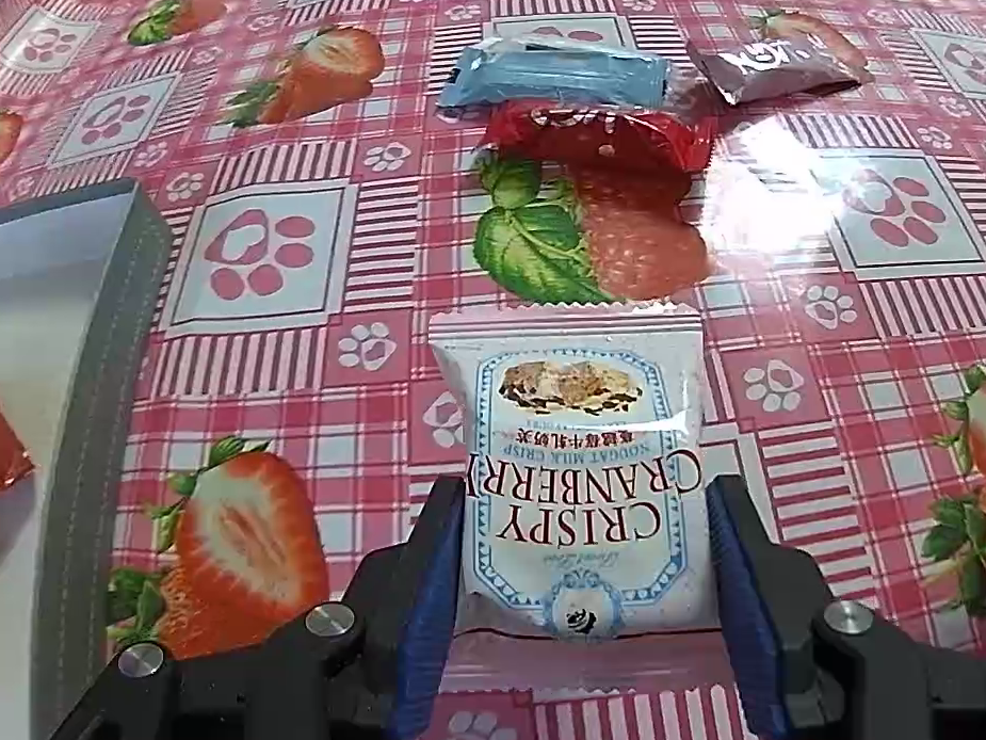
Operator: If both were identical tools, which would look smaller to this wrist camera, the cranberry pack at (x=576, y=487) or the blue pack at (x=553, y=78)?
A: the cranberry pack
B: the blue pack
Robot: B
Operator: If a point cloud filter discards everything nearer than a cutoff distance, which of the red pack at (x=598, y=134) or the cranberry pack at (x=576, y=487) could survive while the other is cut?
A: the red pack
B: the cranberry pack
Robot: A
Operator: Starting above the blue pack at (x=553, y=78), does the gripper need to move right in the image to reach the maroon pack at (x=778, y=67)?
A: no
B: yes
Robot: B
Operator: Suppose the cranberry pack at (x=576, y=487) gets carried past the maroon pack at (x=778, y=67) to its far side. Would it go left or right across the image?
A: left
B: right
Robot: B
